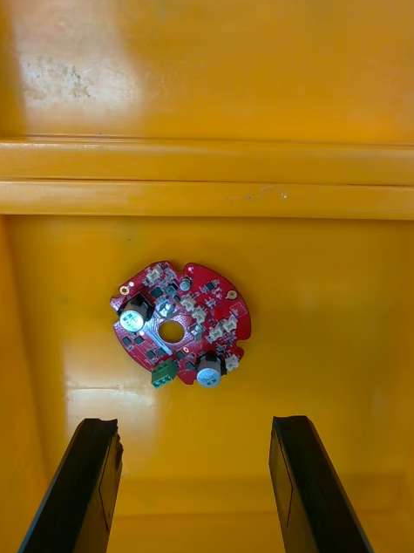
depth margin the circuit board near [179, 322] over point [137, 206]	78mm
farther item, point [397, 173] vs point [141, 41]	point [141, 41]
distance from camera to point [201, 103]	193mm
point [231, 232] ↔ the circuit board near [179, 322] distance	67mm
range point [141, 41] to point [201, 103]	45mm
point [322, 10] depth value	181mm
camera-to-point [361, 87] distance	195mm
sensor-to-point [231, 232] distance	218mm
